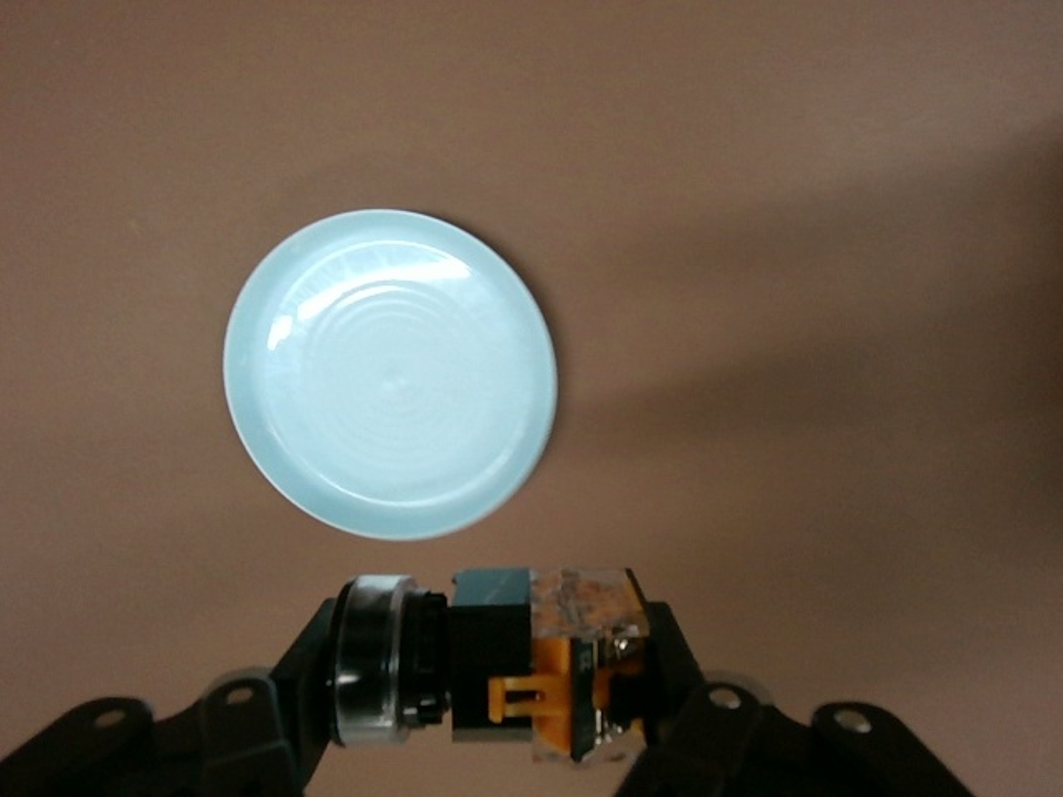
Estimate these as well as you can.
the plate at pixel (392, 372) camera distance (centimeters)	37
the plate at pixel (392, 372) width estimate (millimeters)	186
